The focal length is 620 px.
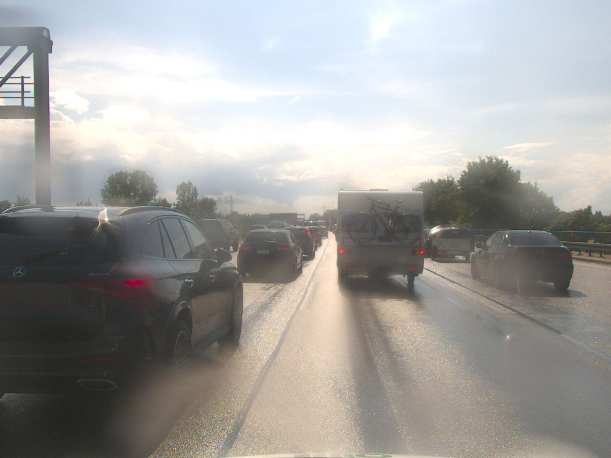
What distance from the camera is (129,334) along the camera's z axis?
4.09 metres

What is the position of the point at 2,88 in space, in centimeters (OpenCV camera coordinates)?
(-1079, -478, 2202)

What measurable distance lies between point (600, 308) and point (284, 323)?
6.17 metres

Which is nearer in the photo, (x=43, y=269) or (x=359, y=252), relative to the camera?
(x=43, y=269)

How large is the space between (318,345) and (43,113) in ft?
55.8

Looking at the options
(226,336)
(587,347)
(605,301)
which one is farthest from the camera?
(605,301)

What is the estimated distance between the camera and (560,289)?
14.8 m

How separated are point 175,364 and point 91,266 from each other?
115 centimetres

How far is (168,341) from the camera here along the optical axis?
474 centimetres

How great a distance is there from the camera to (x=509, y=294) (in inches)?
550

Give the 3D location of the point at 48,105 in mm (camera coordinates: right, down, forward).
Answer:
(-8980, -4129, 21624)

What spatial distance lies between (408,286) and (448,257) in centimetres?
1622

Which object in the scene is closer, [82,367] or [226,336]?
[82,367]

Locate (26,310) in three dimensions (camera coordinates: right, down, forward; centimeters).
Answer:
(-186, 52, 411)

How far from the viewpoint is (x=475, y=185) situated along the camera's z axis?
2686 inches

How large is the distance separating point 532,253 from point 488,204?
54.9 m

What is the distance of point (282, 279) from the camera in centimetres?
1766

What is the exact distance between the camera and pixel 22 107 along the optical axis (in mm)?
20998

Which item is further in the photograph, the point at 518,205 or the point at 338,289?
the point at 518,205

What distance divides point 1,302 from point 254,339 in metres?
4.52

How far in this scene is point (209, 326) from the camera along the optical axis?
20.1ft

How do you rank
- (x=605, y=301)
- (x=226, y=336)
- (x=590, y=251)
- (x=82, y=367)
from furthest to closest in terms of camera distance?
1. (x=590, y=251)
2. (x=605, y=301)
3. (x=226, y=336)
4. (x=82, y=367)

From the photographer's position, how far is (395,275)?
15642 millimetres
